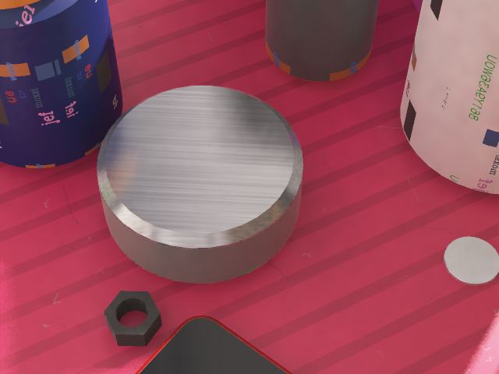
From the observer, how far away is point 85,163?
1.356ft

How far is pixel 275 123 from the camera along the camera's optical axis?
0.382 m

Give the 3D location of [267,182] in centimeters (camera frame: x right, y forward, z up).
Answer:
(0.7, 36.4, 0.2)

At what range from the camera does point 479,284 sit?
375 millimetres

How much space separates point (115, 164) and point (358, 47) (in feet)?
0.436

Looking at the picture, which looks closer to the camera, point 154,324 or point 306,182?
point 154,324

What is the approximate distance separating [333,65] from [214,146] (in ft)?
0.284

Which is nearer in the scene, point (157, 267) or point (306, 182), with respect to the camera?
point (157, 267)

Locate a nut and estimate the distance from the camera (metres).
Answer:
[129,305], 0.364 metres

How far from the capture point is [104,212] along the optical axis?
39.7 cm

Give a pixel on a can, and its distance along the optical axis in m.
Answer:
(200, 183), 0.363 m

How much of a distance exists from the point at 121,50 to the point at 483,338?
0.224 m

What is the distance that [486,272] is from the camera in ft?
1.241

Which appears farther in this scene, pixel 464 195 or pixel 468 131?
pixel 464 195

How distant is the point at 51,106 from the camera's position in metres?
0.374

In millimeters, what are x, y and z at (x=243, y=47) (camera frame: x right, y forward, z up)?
(-3, 458, 70)

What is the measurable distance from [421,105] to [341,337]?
10.6cm

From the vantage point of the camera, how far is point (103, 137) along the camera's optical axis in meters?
0.410

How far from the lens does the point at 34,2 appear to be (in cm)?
33.7
